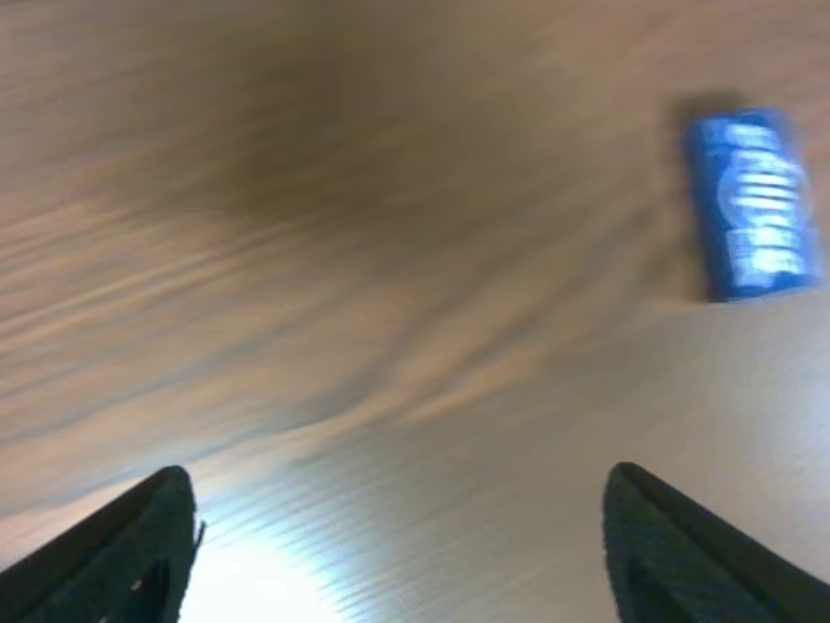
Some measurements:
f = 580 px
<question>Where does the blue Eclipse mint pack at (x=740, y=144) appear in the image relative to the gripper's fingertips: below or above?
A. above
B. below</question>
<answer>A</answer>
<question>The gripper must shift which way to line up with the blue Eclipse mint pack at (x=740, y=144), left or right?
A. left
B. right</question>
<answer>B</answer>
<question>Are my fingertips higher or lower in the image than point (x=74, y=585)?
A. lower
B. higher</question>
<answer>B</answer>
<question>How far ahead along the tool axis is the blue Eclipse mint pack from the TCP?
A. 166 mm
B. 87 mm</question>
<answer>A</answer>
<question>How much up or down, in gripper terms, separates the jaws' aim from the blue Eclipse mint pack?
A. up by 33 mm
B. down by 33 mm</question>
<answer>A</answer>
